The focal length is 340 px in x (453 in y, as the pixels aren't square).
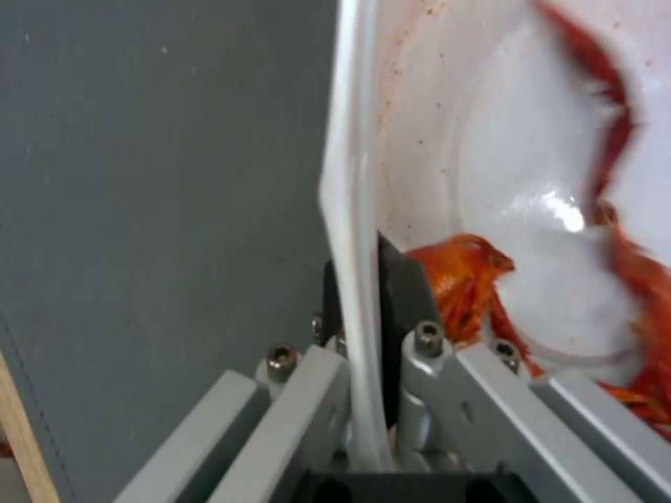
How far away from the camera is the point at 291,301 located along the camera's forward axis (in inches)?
5.71

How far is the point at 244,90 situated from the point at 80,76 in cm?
7.2

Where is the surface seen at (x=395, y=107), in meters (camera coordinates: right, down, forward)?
(0.029, -0.053, 0.165)

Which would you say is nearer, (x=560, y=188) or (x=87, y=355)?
(x=87, y=355)

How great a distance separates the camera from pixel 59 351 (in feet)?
0.41

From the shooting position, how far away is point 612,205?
166mm

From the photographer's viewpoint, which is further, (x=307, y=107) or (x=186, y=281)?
(x=307, y=107)

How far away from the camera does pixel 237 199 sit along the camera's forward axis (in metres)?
0.15

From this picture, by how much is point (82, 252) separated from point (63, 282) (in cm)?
1.1

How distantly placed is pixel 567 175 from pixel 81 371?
0.22 metres

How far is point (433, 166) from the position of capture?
16.8 centimetres

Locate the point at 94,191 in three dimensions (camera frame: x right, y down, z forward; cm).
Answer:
(-10.2, -1.9, 14.1)

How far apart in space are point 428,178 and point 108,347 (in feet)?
0.49

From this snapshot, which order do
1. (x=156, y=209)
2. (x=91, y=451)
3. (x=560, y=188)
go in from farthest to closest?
1. (x=560, y=188)
2. (x=156, y=209)
3. (x=91, y=451)

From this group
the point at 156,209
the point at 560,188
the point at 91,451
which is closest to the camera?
the point at 91,451

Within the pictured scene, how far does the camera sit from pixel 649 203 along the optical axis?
0.527 ft

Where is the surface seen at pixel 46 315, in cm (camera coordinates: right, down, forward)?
(-11.0, 1.8, 12.8)

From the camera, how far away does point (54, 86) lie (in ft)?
0.49

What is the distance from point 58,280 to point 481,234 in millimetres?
185

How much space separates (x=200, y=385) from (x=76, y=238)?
68 millimetres

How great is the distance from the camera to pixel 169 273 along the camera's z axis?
0.14 meters

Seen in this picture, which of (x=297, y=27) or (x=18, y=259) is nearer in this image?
(x=18, y=259)

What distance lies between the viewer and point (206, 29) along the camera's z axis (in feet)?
0.56
